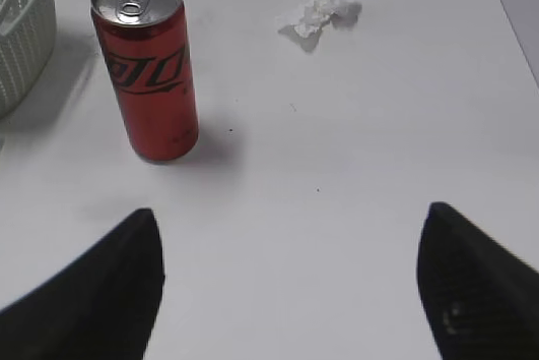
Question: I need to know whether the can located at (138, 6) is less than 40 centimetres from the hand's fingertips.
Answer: Yes.

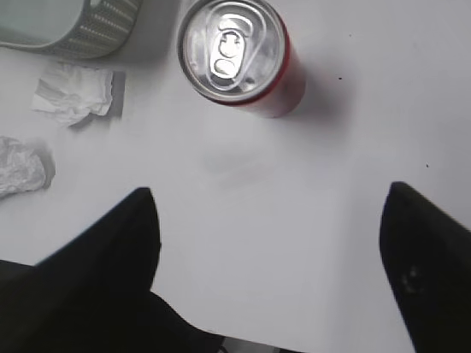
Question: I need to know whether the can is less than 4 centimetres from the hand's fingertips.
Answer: No.

